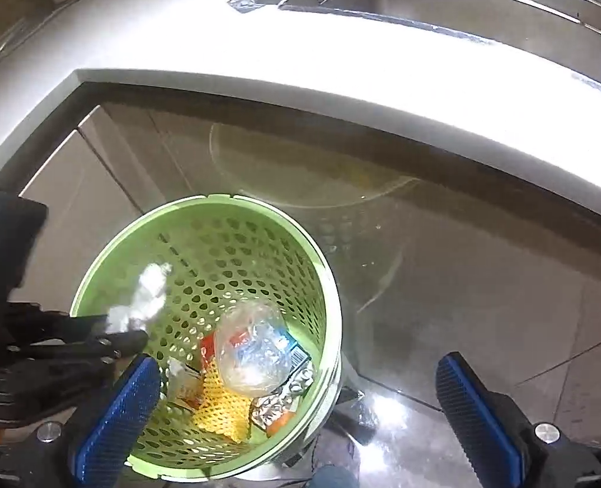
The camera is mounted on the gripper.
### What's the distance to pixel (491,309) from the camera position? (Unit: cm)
28.7 cm.

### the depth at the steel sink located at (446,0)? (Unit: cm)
46.5 cm.

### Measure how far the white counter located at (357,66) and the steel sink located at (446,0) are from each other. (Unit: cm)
46.0 cm.

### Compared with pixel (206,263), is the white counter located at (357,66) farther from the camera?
No.

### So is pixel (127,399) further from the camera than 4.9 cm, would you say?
Yes.

